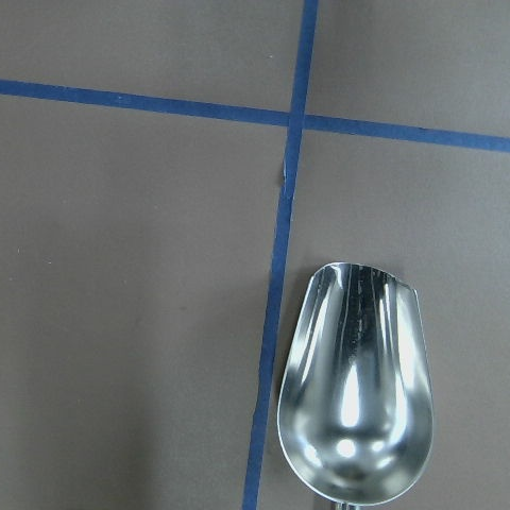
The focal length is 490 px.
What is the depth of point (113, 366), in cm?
33.9
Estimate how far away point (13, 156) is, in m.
0.34
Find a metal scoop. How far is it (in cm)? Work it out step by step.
Location: (356, 383)
Edges: (281, 386), (430, 386)
Size in the image = 430 - 281 = 149 px
True size ≈ 9.7 cm
Distance = focal length × true size / size in the image = 490 × 9.7 / 149 = 31.9 cm
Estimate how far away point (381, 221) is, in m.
0.34
